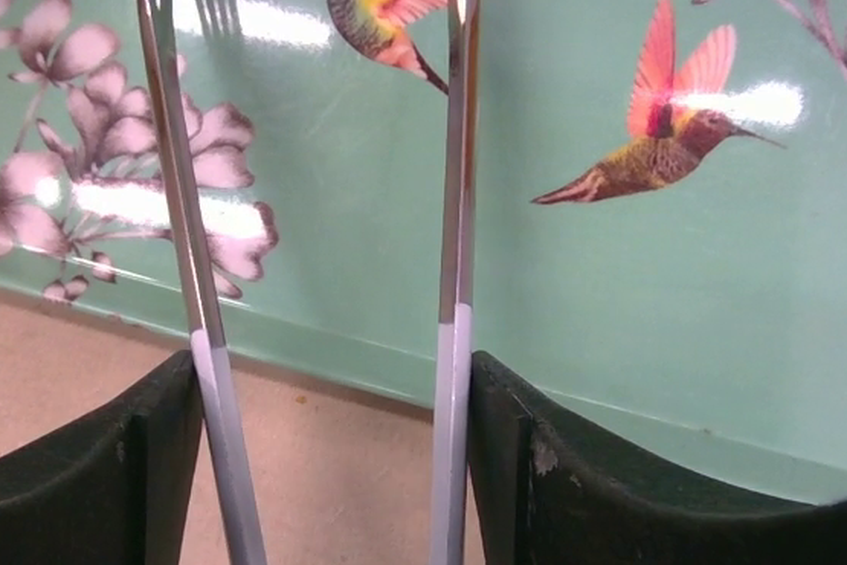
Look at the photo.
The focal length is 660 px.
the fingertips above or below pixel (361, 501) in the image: above
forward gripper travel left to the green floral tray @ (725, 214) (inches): 2.1
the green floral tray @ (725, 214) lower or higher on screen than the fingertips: higher
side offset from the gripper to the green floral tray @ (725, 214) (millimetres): right: 111
